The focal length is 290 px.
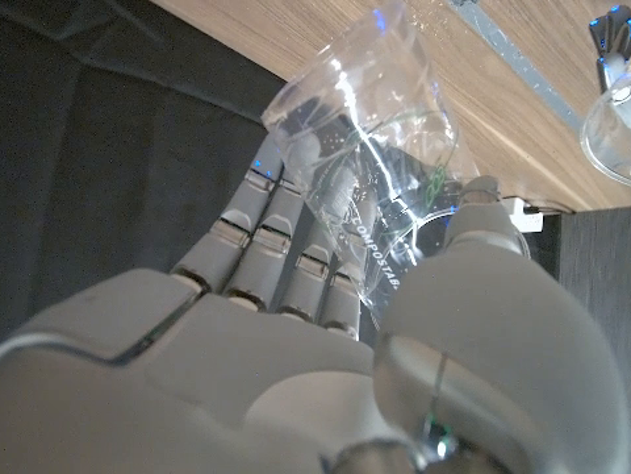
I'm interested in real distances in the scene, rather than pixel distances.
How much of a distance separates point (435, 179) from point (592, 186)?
2.326 ft

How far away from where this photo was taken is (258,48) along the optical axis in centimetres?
45.1

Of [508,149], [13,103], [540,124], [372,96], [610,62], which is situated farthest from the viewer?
[508,149]

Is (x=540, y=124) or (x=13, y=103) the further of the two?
(x=540, y=124)

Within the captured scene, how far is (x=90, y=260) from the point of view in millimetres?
391

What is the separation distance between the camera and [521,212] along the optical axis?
710mm

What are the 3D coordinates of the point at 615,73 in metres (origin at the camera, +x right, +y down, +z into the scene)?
(0.201, -0.101, 0.190)

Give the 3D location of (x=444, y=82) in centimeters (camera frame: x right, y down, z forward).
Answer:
(18.8, -20.6, 42.2)

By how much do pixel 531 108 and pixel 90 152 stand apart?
2.031ft

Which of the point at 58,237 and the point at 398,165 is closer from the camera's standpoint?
the point at 398,165

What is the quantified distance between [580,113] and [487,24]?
0.21 m

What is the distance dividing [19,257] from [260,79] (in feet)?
1.30

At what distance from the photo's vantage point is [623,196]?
0.59 metres

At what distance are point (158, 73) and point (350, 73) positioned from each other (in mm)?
447

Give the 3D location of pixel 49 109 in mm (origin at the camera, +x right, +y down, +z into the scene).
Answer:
(-332, -146, 385)

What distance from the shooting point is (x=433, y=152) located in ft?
0.34

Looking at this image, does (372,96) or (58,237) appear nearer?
(372,96)

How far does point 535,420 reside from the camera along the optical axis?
0.134 feet

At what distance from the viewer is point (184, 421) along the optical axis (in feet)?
0.16

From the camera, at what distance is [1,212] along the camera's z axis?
36.2cm

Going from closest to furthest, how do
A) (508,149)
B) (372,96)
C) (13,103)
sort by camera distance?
(372,96), (13,103), (508,149)

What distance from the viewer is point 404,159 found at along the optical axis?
0.339ft

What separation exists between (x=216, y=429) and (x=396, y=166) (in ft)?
0.29
